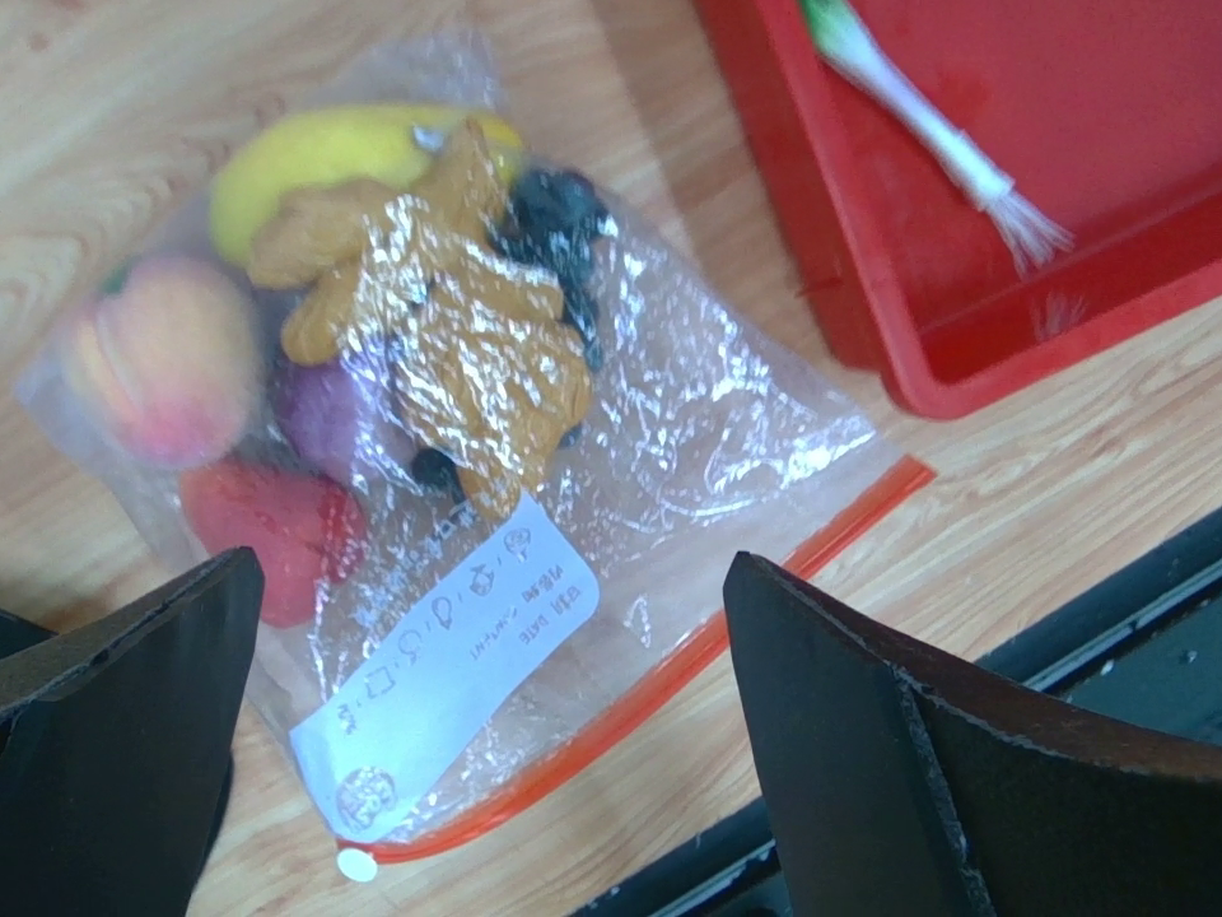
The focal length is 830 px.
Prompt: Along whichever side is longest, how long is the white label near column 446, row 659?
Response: 13.1 cm

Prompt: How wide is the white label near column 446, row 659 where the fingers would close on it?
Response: 4.9 cm

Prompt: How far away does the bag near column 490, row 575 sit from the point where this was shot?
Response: 29.7 cm

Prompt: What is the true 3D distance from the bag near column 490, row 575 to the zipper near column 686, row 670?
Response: 7.7 cm

